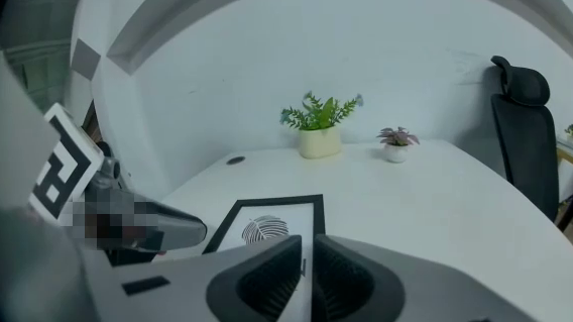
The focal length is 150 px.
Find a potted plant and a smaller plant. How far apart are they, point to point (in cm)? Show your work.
Potted plant: pixel (319, 138), depth ≈ 40.6 cm
Smaller plant: pixel (399, 138), depth ≈ 30.5 cm
Gap in the image plane ≈ 17.3 cm
Depth gap = 40.6 - 30.5 = 10.1 cm
Straight-line distance = √(gap in the image plane² + depth gap²) = √(17.3² + 10.1²) = 20.0 cm
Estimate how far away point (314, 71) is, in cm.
44.1
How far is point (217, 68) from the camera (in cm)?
47.6
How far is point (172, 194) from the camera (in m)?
0.33
